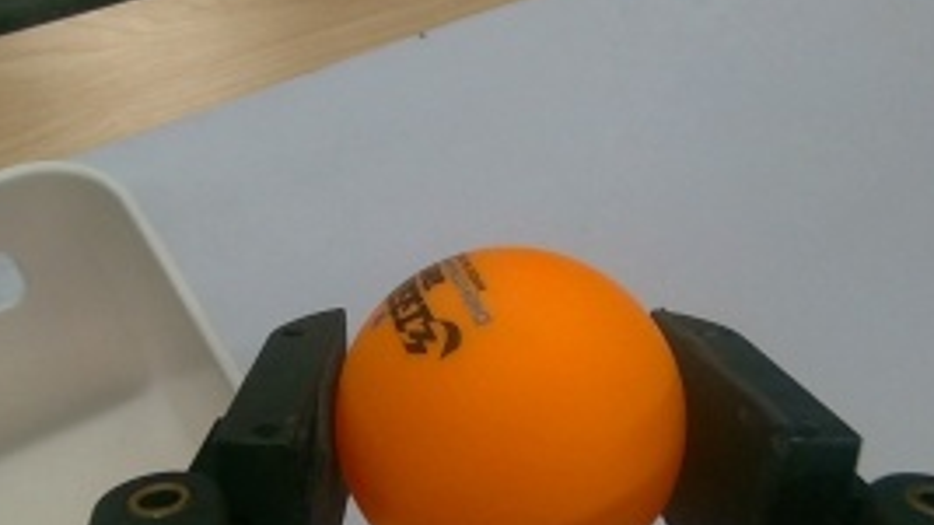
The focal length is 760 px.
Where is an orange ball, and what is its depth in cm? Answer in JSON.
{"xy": [508, 386], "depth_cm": 8.0}
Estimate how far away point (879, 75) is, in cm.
39.5
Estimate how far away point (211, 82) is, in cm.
35.7
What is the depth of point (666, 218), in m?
0.327
